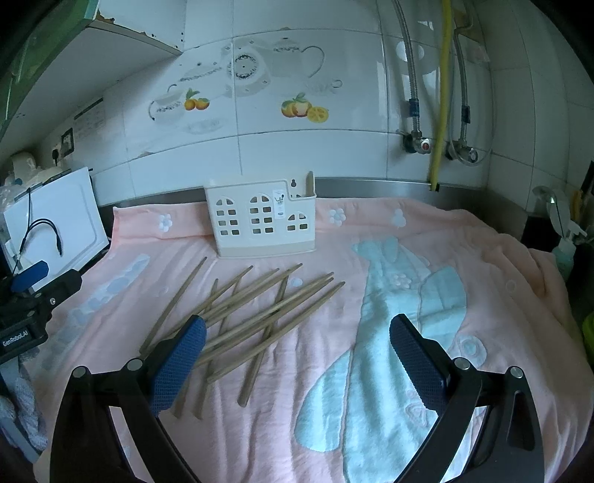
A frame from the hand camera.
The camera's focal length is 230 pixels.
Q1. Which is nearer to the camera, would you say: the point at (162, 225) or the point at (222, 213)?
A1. the point at (222, 213)

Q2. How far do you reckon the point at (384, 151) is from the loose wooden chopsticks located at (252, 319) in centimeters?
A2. 43.8 cm

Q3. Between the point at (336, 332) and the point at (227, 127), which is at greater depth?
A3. the point at (227, 127)

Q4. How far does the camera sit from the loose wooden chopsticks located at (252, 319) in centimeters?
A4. 28.7 cm

